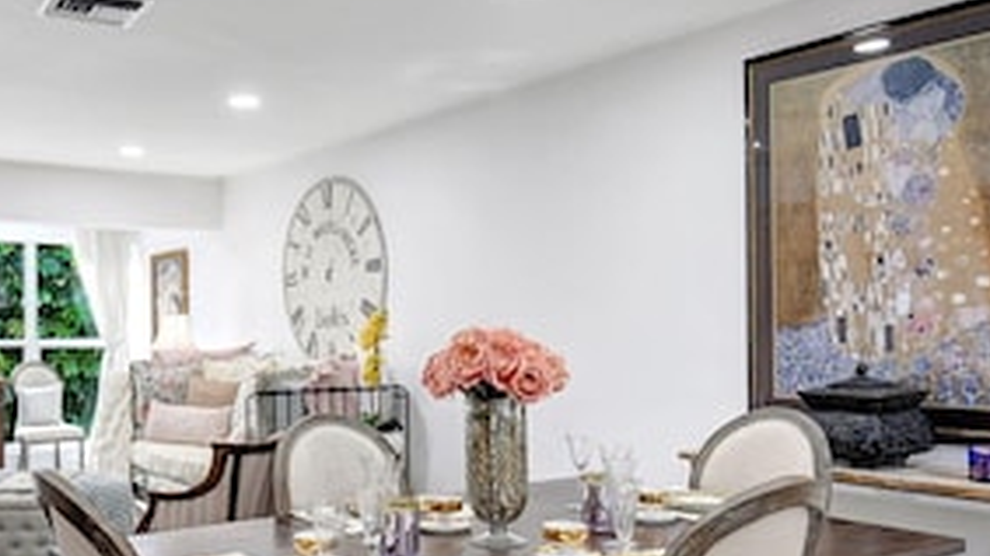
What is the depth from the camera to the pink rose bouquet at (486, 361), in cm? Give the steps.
Edges: (423, 365), (570, 374)
True size parallel to the image plane ≈ 33.6 cm
Size in pixels = √((570 − 423)² + (374 − 365)²) = 147 px
Focal length ≈ 1030 px
Distance = focal length × true size / size in pixels = 1030 × 33.6 / 147 = 235.4 cm
